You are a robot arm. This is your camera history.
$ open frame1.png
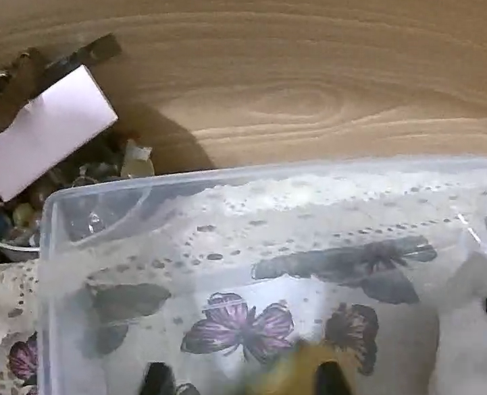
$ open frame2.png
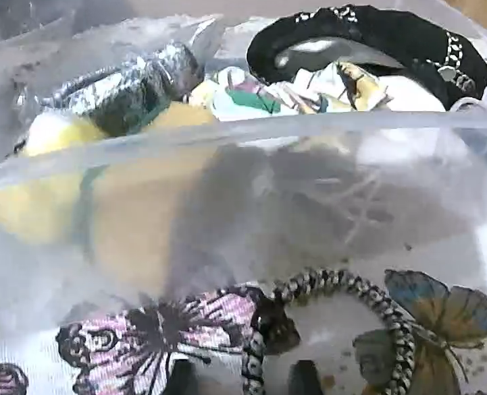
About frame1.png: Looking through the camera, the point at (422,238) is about 25.8 cm away.
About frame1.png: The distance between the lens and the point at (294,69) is 29.3 cm.
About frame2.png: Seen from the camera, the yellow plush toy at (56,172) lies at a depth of 7.7 cm.
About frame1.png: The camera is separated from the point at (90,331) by 18.3 cm.
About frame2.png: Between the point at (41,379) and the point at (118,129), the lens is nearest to the point at (41,379).
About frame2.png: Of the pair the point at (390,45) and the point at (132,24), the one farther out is the point at (132,24).
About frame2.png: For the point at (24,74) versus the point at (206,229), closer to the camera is the point at (206,229).
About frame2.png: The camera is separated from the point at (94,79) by 15.2 cm.
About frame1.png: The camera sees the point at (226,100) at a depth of 29.2 cm.
